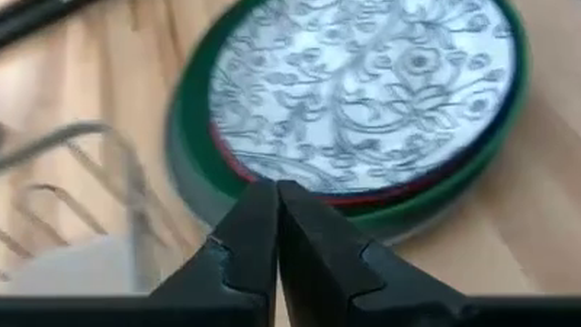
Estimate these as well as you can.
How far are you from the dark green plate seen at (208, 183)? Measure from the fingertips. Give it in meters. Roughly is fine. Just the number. 0.22
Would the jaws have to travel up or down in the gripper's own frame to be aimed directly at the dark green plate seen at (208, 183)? down
